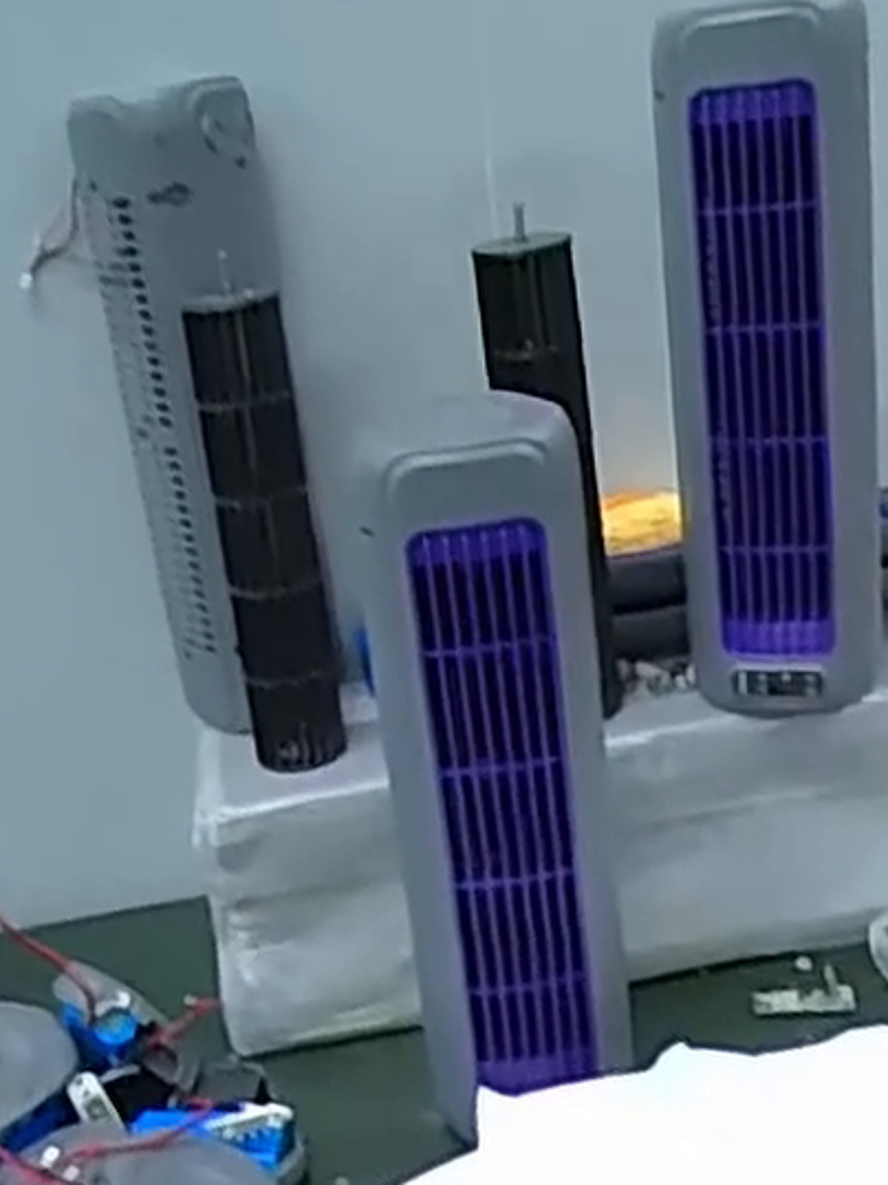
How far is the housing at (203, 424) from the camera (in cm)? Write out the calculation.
Endpoints: (158, 89), (294, 772)
True size ~ 32.4 cm
Size in the image = sqrt((294 - 158)**2 + (772 - 89)**2) = 696 px
Focal length ~ 1570 px
Distance from the camera = focal length * true size / size in the image = 1570 * 32.4 / 696 = 73.1 cm
